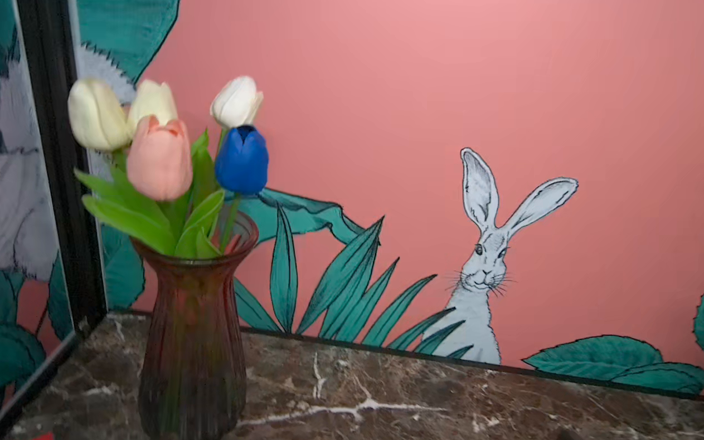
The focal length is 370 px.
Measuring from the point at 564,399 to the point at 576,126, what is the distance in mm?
362

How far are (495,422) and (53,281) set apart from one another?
0.58 m

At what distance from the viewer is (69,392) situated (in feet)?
1.31

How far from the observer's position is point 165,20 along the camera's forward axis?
40.6 cm

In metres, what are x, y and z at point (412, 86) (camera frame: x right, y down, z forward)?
(0.070, -0.143, 0.435)

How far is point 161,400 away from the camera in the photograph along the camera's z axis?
345 mm

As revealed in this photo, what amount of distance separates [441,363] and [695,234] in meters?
0.40

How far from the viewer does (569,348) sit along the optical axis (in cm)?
58.8

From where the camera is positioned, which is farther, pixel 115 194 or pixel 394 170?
pixel 394 170

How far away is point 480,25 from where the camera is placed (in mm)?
411

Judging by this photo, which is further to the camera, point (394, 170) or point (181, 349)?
point (394, 170)

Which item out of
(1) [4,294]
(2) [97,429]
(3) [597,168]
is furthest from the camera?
(3) [597,168]

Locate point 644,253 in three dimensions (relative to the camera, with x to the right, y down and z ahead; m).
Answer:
(0.422, 0.046, 0.525)

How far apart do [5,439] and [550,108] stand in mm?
648

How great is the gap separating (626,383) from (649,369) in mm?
42

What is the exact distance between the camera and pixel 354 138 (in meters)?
0.46

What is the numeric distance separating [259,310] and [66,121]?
311 millimetres

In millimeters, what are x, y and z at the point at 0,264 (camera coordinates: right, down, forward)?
(-354, 43, 388)

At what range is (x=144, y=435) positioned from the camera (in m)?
0.37

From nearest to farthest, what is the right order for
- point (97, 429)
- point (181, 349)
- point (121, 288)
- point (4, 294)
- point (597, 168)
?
point (181, 349)
point (97, 429)
point (4, 294)
point (597, 168)
point (121, 288)

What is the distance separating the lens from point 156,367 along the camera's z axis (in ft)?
1.11

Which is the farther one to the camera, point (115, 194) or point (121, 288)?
point (121, 288)

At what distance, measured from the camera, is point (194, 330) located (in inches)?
12.87
